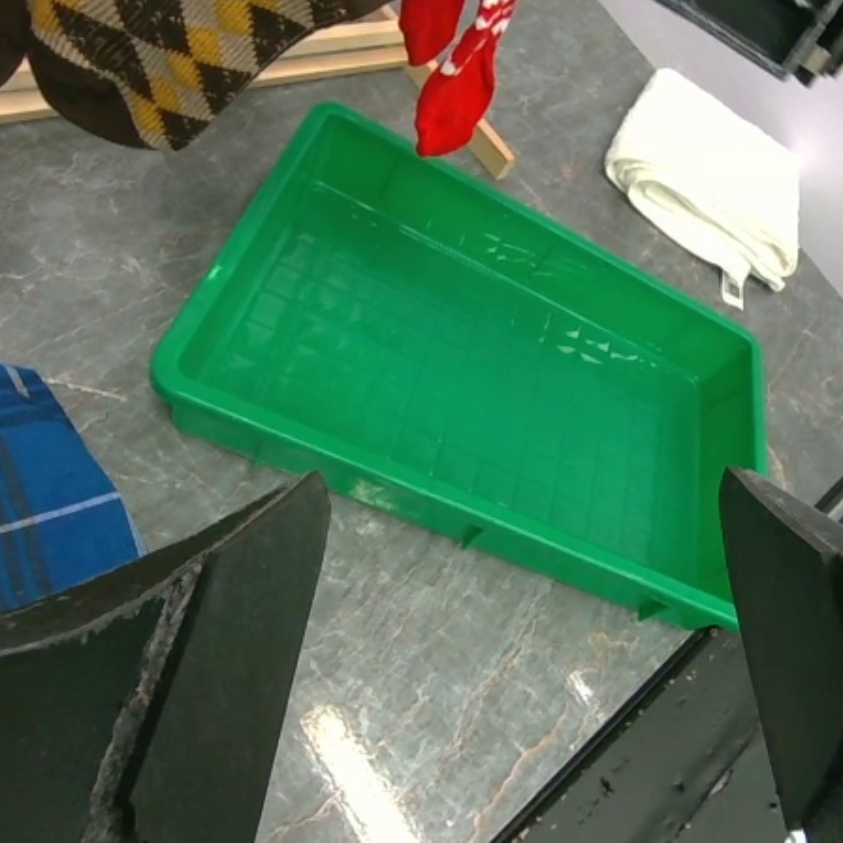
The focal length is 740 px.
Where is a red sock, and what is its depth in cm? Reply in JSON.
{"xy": [429, 15], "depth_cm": 33.2}
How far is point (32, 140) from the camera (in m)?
0.432
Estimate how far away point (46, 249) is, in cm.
40.3
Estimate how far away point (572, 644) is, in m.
0.442
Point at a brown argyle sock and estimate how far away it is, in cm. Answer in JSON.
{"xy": [153, 29], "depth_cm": 25.8}
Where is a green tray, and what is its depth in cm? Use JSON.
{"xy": [396, 334], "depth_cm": 48.7}
